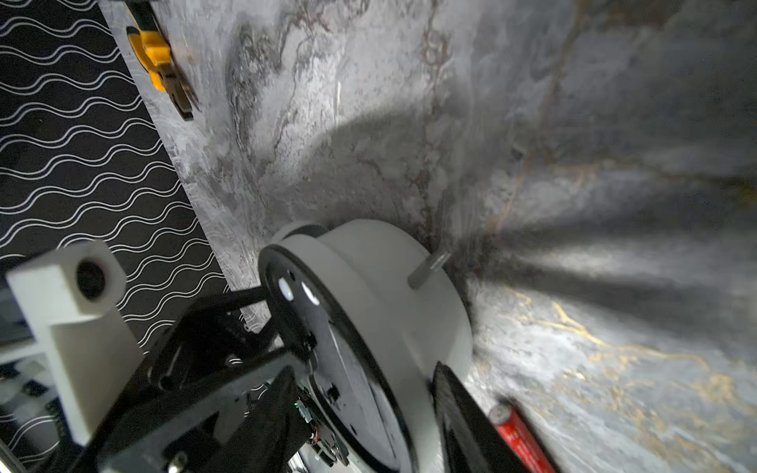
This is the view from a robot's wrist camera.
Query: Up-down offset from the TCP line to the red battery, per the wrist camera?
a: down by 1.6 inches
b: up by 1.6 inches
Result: a
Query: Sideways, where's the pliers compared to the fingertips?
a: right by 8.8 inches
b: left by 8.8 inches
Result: b
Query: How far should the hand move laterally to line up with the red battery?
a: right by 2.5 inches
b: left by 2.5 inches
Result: a
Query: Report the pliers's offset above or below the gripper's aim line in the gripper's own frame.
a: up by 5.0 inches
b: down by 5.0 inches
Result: a
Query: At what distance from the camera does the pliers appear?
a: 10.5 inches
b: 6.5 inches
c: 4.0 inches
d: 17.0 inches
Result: a
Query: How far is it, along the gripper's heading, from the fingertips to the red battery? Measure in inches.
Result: 0.5 inches
